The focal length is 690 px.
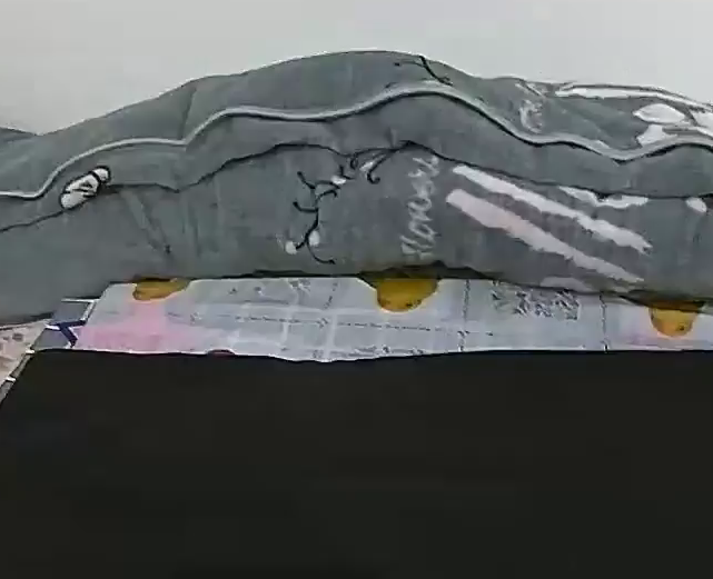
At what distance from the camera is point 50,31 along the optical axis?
952 millimetres

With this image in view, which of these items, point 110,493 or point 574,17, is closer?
point 110,493

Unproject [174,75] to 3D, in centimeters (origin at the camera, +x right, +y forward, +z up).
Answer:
(-26.6, 94.6, 31.9)

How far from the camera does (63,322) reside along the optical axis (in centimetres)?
65.3

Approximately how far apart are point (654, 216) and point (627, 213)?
2.4cm

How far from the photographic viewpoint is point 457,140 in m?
0.614

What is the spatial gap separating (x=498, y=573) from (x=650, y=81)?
712 millimetres

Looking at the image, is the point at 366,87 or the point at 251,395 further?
the point at 366,87

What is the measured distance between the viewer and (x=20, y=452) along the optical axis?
450mm

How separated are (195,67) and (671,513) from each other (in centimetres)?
85.4

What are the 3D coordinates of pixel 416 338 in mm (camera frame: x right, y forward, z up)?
(51, 579, -41)

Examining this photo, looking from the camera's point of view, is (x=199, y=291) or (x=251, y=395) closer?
(x=251, y=395)

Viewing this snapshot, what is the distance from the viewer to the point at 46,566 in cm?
33.9

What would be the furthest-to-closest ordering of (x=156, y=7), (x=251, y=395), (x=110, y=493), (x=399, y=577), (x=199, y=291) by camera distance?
1. (x=156, y=7)
2. (x=199, y=291)
3. (x=251, y=395)
4. (x=110, y=493)
5. (x=399, y=577)

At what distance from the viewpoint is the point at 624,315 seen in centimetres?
57.7

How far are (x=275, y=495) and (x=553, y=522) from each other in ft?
0.531

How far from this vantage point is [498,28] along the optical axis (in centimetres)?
82.5

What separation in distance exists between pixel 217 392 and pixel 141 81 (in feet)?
2.062

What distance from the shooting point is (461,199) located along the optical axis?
590 millimetres

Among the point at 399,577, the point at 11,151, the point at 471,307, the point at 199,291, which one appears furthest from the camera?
the point at 11,151

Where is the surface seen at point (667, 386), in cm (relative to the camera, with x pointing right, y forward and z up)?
(23.4, 47.5, -6.7)

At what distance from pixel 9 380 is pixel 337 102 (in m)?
0.415

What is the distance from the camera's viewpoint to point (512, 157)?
23.69 inches
